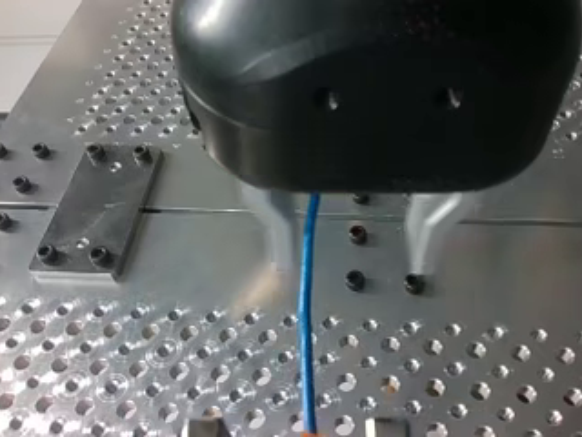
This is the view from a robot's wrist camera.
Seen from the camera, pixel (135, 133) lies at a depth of 38.1 centimetres.
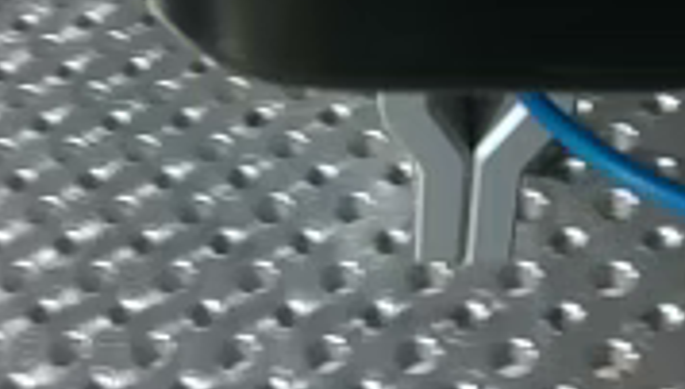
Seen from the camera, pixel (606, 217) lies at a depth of 26.3 centimetres.
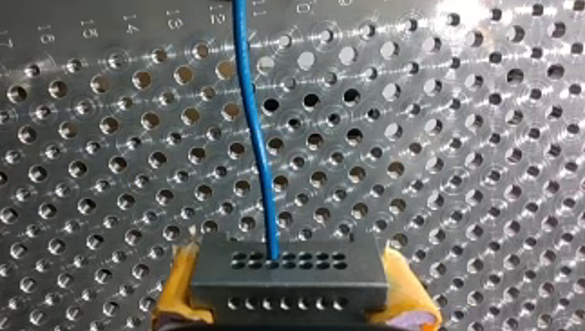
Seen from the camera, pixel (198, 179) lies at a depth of 27.8 centimetres.
